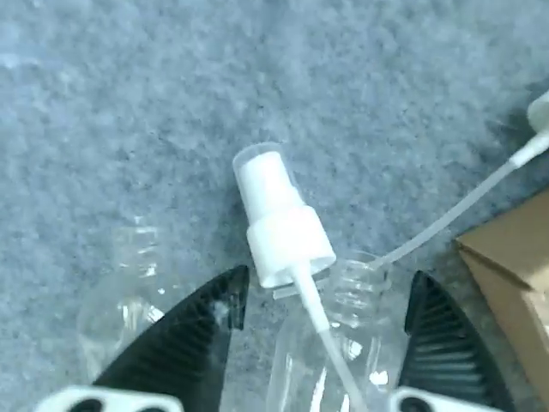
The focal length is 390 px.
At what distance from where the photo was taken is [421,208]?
133 mm

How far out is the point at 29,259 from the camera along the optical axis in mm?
137

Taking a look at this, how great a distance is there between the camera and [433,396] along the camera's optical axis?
73mm

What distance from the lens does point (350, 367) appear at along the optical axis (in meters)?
0.14

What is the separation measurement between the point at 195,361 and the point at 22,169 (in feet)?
0.31

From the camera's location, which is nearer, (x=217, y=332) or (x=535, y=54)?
(x=217, y=332)

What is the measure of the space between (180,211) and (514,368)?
135 millimetres

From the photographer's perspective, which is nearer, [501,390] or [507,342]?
[501,390]

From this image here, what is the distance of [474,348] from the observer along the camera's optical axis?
0.290ft

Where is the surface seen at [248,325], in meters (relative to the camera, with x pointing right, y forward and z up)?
(-0.013, 0.141, -0.044)

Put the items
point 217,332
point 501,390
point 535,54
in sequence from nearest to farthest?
point 501,390 → point 217,332 → point 535,54

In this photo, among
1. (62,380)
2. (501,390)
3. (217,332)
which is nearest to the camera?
(501,390)

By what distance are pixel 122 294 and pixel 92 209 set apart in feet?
0.10

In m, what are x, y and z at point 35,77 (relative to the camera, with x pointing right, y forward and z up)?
(-0.082, 0.127, 0.042)

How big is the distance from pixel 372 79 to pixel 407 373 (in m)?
0.09

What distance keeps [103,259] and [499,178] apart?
0.14 metres

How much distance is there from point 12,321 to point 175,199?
0.08 m

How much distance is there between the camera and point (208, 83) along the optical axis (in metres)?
0.13

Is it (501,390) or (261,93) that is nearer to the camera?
(501,390)

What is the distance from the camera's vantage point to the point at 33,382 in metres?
0.15

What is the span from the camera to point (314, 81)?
0.13m

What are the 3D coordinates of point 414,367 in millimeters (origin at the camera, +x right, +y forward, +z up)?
(28, 85, -35)

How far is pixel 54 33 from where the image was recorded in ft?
0.41
